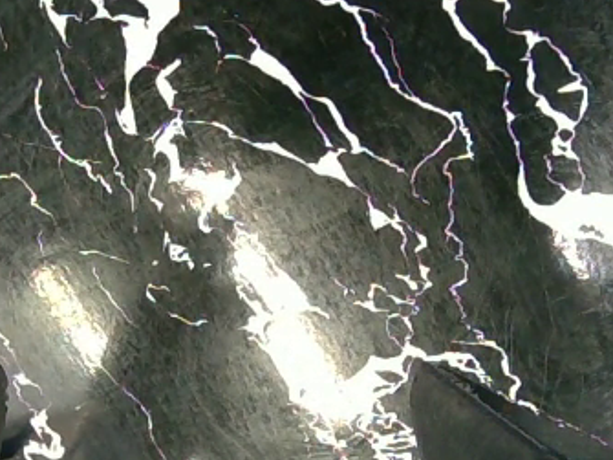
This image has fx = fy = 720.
Next: the point at column 473, row 180 or the point at column 194, row 431, which is closer to the camera? Answer: point at column 473, row 180
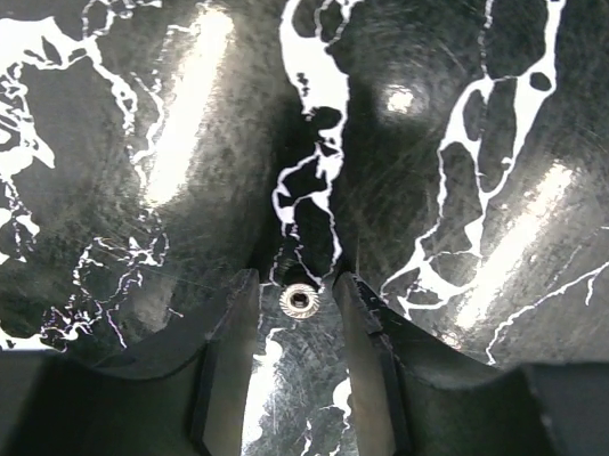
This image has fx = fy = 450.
Next: the point at column 226, row 145 or the point at column 403, row 449, which is closer to the camera? Answer: point at column 403, row 449
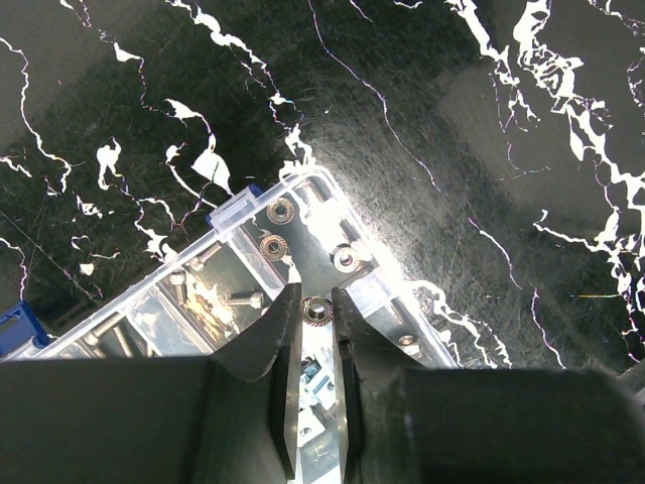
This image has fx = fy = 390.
Next: the point at column 260, row 440 or the point at column 307, row 51, which is closer to the camera? Answer: point at column 260, row 440
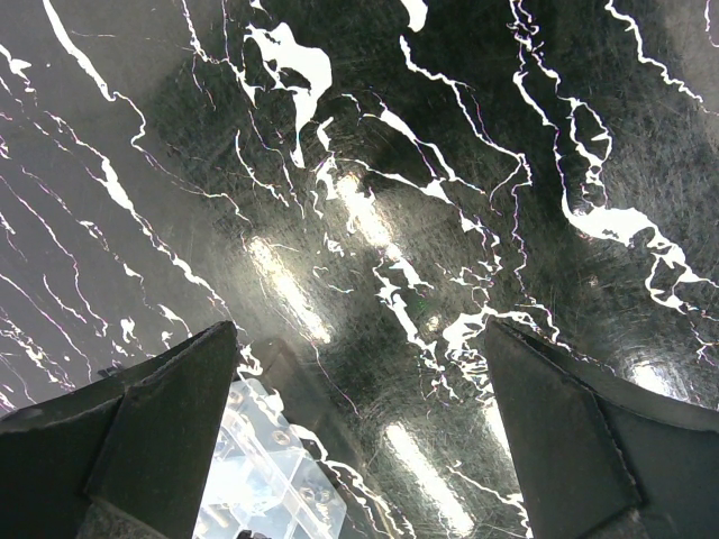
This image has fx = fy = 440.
Next: the point at column 202, row 138 or the point at column 649, row 468, which is closer to the camera? Answer: point at column 649, row 468
